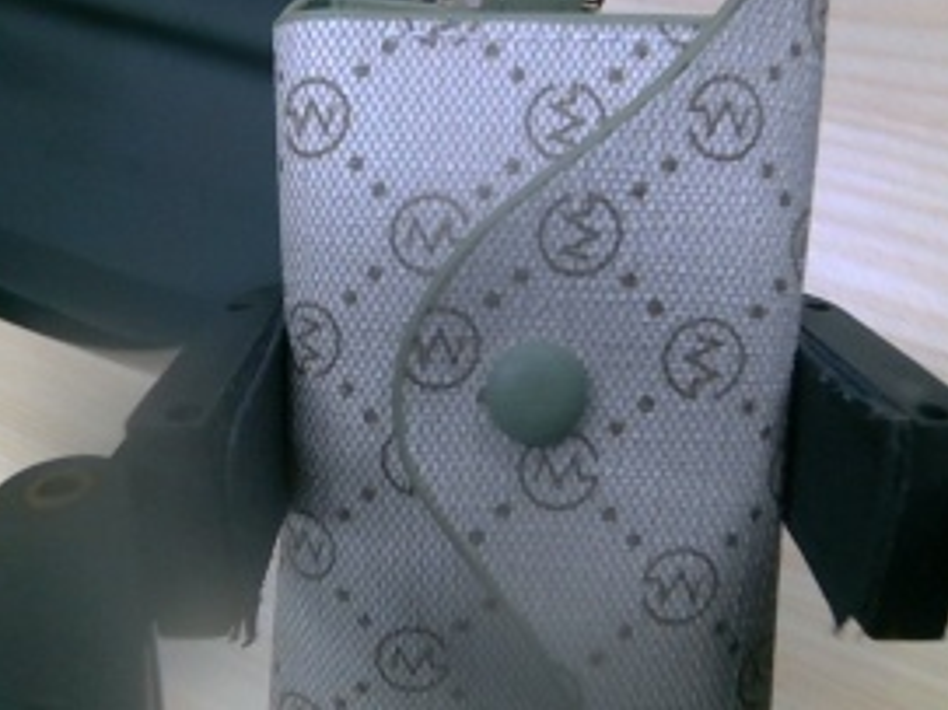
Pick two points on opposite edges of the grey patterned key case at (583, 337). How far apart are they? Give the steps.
True span ≈ 5.2 cm
Opposite edges: (290, 336), (794, 338)
Apparent span = √((794 − 290)² + (338 − 336)²) = 504 px
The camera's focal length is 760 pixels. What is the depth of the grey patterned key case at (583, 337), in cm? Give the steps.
Distance = focal length × true span / apparent span = 760 × 5.2 / 504 = 7.8 cm
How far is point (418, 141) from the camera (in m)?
0.07
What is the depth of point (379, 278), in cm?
7.6
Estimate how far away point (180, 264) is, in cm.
22.4
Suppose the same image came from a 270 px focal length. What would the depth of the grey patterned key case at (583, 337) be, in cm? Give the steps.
Distance = focal length × true span / apparent span = 270 × 5.2 / 504 = 2.8 cm
